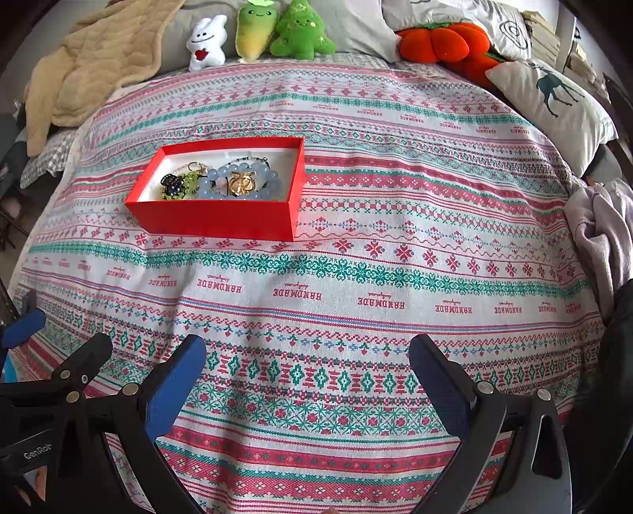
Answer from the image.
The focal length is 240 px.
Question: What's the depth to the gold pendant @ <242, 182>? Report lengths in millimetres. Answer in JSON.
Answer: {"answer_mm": 220}

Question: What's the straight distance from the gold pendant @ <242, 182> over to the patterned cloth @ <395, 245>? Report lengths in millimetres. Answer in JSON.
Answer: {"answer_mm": 159}

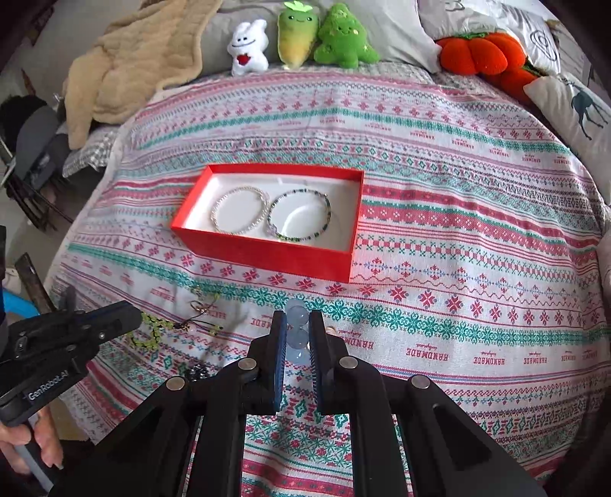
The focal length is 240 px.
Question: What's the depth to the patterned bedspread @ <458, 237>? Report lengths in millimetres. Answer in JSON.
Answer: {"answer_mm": 214}

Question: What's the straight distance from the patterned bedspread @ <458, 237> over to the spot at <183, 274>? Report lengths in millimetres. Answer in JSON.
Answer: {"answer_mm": 312}

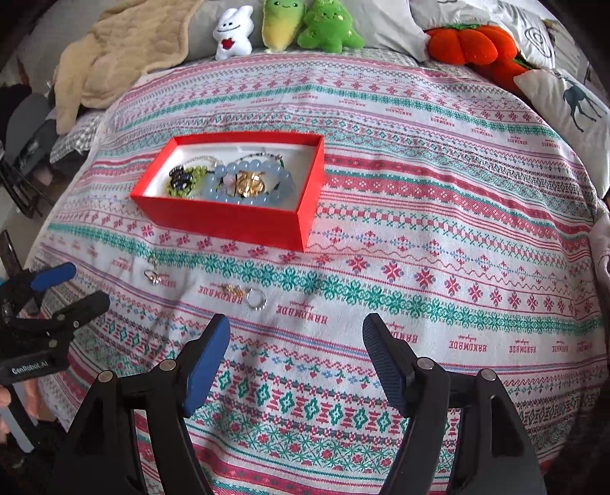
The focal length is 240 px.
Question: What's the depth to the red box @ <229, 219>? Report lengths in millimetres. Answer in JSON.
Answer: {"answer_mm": 186}

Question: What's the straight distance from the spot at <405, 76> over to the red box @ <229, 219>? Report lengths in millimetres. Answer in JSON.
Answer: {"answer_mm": 392}

